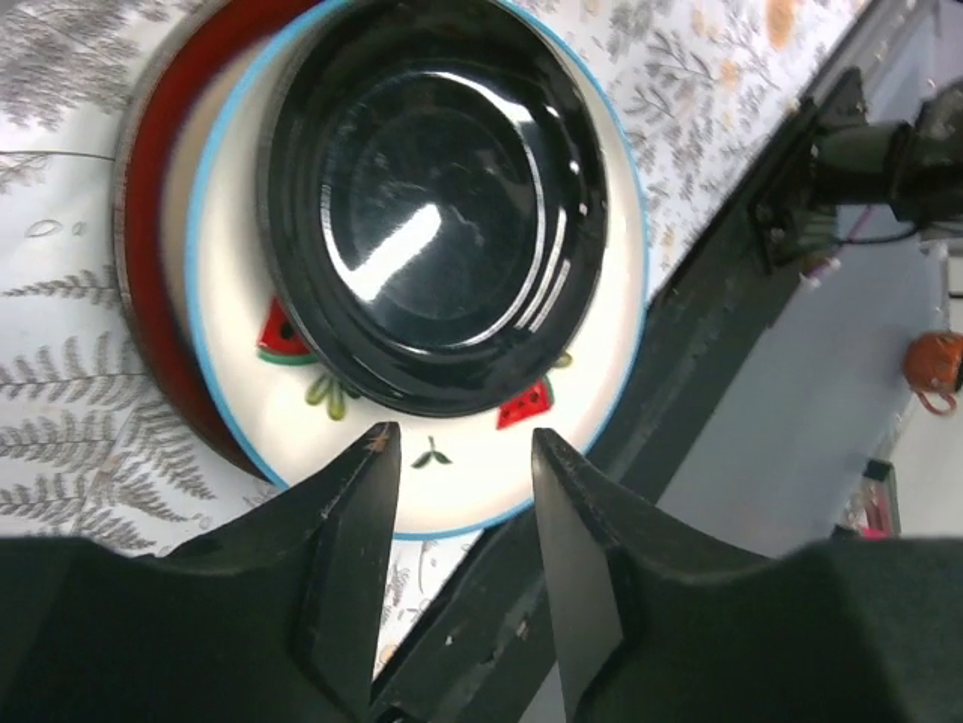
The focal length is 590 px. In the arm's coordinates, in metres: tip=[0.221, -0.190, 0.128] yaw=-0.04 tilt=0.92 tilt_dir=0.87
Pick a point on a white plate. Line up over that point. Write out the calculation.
White plate: pixel (467, 467)
Spot straight below the gripper: (347, 391)
Offset right in the image ~ 0.061 m
Offset up in the image ~ -0.045 m
Image right, in the arm's axes = (cos(yaw), sin(yaw)) = (cos(-0.04), sin(-0.04)) = (0.999, -0.040)
Image up, in the arm's axes = (-sin(yaw), cos(yaw)) = (0.040, 0.999)
Move = offset right * image right + offset up * image up = 0.061 * (0.999, -0.040) + (-0.045) * (0.040, 0.999) = (0.059, -0.047) m
Target = tip + move = (0.221, -0.190) + (0.059, -0.047) = (0.280, -0.237) m
Length of the move = sqrt(0.059**2 + (-0.047)**2) = 0.075 m
Lined up before the move (within 0.02 m)? 0.075 >= 0.02, so no
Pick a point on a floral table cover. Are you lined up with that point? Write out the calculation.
Floral table cover: pixel (101, 463)
Spot straight below the gripper: (347, 391)
Offset right in the image ~ -0.068 m
Offset up in the image ~ -0.025 m
Image right, in the arm's axes = (cos(yaw), sin(yaw)) = (cos(-0.04), sin(-0.04)) = (0.999, -0.040)
Image up, in the arm's axes = (-sin(yaw), cos(yaw)) = (0.040, 0.999)
Move = offset right * image right + offset up * image up = -0.068 * (0.999, -0.040) + (-0.025) * (0.040, 0.999) = (-0.069, -0.022) m
Target = tip + move = (0.221, -0.190) + (-0.069, -0.022) = (0.152, -0.212) m
Length of the move = sqrt((-0.069)**2 + (-0.022)**2) = 0.072 m
Lined up (within 0.02 m)? 0.072 >= 0.02, so no
